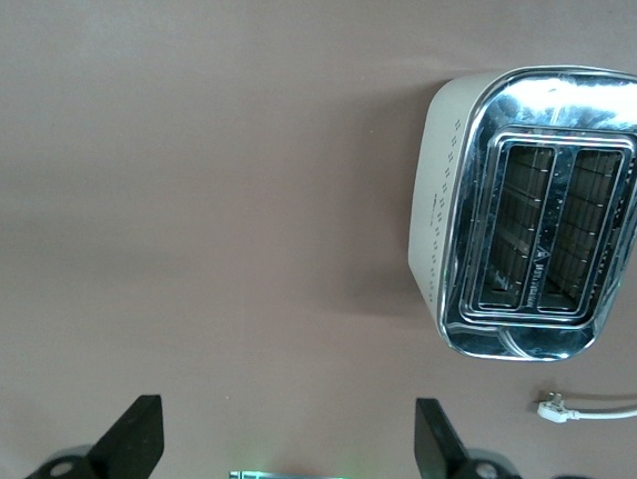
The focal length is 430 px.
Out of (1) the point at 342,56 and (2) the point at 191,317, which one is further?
(2) the point at 191,317

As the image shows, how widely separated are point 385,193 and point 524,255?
0.639 ft

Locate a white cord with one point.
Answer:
[607, 415]

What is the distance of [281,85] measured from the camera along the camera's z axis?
0.483m

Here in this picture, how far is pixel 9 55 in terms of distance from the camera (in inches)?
18.89

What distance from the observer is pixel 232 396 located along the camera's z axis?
61.8cm

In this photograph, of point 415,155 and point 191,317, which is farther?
point 191,317

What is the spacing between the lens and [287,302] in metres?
0.568

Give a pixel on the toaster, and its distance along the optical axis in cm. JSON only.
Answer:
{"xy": [541, 209], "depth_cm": 34.3}

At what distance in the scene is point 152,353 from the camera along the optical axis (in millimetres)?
599

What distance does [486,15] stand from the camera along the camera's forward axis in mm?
456

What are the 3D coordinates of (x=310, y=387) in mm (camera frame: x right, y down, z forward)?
(-12, 212, 610)

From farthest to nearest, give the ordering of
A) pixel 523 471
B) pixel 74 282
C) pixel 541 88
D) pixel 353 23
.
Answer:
pixel 523 471 → pixel 74 282 → pixel 353 23 → pixel 541 88

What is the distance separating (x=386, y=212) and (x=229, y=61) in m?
0.249

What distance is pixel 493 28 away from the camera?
1.510 feet

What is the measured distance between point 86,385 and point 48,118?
0.373 meters

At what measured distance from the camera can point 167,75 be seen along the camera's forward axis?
0.482 m

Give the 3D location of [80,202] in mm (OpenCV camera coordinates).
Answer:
(-295, -45, 531)
